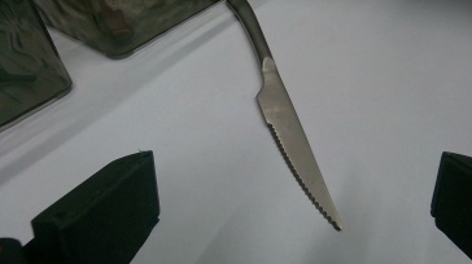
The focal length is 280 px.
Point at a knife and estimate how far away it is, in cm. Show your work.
Position in the image: (289, 126)
Edge pixels: (265, 121), (293, 109)
Size in pixels = √((293 - 265)² + (121 - 109)²) = 30 px
Actual size ≈ 2.0 cm
Depth = focal length × actual size / size in pixels = 280 × 2.0 / 30 = 18.7 cm
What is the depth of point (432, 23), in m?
0.29
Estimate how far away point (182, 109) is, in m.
0.17
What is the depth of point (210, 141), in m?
0.16
